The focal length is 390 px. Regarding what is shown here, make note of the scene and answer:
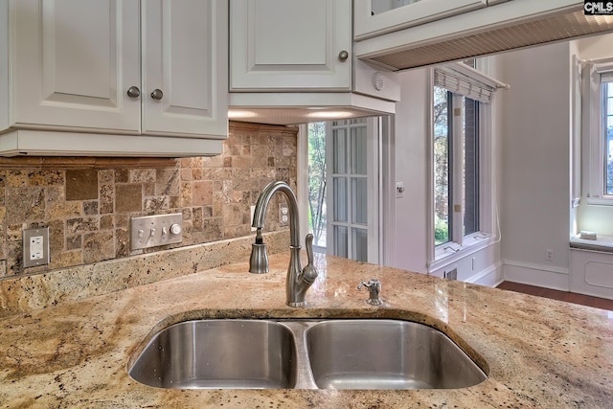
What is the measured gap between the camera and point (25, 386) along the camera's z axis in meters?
0.74

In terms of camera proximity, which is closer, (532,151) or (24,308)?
(24,308)

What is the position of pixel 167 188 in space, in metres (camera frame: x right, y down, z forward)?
(-0.52, -0.06, 1.46)

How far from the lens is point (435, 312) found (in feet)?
3.66

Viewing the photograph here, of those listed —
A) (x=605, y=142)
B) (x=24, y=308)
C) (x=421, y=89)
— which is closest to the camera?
(x=24, y=308)

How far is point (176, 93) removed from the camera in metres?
1.10

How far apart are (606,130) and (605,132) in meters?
0.02

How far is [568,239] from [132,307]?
4248 mm

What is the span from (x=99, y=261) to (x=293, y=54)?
0.92 metres

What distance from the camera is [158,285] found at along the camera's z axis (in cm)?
138

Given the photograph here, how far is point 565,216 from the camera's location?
13.1 ft

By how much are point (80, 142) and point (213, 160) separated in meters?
0.68

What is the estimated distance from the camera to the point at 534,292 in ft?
13.2

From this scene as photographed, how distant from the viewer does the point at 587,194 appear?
422cm

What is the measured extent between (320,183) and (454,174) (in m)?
1.30

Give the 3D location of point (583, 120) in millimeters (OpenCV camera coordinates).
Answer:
(2930, -891, 4160)

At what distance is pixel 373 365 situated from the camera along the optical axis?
1.17 metres

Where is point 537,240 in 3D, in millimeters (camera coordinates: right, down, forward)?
(2476, 390, 4215)

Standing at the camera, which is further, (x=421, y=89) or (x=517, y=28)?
(x=421, y=89)

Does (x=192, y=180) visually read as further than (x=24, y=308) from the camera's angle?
Yes

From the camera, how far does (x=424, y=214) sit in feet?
10.0

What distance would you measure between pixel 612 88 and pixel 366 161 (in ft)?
10.3

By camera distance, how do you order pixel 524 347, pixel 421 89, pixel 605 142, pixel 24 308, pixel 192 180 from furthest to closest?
pixel 605 142 → pixel 421 89 → pixel 192 180 → pixel 24 308 → pixel 524 347
